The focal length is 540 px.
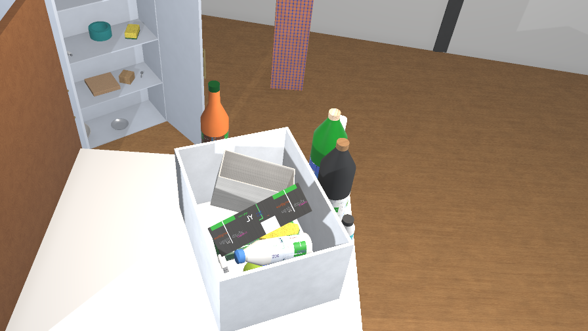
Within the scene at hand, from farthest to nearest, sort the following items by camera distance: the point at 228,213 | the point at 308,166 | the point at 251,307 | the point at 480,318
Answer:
the point at 480,318 > the point at 228,213 > the point at 308,166 > the point at 251,307

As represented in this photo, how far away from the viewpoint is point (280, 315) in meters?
1.27

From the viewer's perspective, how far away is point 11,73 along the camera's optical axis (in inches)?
44.99

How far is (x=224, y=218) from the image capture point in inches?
57.70

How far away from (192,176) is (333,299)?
0.47 meters

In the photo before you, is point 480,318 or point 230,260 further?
point 480,318

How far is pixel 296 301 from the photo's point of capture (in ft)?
4.10

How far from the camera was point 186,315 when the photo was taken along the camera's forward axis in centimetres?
125.7

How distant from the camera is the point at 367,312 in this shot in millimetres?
2307

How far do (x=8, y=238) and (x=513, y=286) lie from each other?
82.95 inches

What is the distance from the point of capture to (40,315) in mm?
1225

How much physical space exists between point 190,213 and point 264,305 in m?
0.28

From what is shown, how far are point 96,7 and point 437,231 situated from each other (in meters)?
1.98

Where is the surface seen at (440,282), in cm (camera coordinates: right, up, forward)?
(66.3, -52.9, 244.7)

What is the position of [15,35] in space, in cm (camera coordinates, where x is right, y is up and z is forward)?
(-59.1, 27.5, 114.9)

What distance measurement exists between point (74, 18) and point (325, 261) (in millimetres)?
2008

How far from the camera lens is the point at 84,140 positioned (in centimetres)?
241.1

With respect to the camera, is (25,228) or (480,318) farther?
(480,318)

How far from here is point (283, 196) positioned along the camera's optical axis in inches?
45.16

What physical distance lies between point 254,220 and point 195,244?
0.25 meters

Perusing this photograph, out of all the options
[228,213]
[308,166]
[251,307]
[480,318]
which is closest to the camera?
[251,307]

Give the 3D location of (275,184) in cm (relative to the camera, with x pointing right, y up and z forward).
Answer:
(-4.9, -4.9, 141.3)

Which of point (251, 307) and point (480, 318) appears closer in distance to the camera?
point (251, 307)
